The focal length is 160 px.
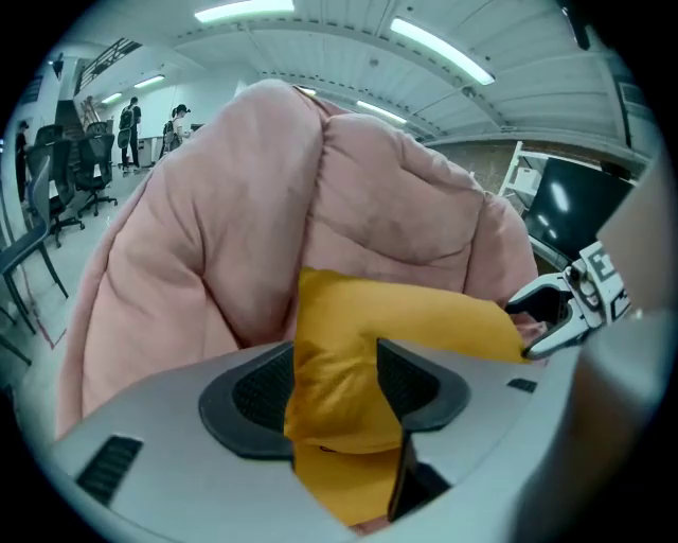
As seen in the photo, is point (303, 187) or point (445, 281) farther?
point (445, 281)

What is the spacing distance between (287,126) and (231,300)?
0.635ft

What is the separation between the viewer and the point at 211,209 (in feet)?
0.333

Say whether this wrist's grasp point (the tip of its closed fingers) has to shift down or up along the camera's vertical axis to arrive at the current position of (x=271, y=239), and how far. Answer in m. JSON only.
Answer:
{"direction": "up", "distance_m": 0.080}

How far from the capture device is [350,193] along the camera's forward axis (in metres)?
0.205

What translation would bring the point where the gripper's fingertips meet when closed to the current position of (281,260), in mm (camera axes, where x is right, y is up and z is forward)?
(-66, 59, 57)

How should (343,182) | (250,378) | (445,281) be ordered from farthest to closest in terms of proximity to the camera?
(445,281) > (343,182) > (250,378)

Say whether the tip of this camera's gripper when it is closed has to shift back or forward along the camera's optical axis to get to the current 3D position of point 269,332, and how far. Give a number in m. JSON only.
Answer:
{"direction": "forward", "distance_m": 0.060}

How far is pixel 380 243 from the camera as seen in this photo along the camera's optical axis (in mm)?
236

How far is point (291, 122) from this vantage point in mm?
145

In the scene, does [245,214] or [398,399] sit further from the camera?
[245,214]

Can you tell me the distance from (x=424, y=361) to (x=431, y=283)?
0.237 m

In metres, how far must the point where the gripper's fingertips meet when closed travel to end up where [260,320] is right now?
0.098

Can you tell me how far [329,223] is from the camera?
0.700 feet

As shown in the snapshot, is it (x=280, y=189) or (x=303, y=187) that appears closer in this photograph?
(x=280, y=189)

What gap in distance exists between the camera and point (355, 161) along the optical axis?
0.193 m

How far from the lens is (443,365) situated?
0.210 ft

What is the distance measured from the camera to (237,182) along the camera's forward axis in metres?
0.114

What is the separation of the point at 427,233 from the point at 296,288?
22.1cm

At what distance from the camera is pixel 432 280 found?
269 millimetres

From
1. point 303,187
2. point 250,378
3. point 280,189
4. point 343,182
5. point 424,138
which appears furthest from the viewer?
point 424,138

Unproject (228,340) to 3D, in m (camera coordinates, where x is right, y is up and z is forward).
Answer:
(-0.095, -0.067, 0.118)

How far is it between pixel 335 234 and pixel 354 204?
5.0 centimetres

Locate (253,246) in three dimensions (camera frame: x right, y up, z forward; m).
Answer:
(-0.074, 0.018, 0.135)

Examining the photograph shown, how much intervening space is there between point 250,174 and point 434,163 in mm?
265

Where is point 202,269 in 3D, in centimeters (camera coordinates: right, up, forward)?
(-10.5, -0.3, 10.5)

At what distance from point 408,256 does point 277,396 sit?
252 mm
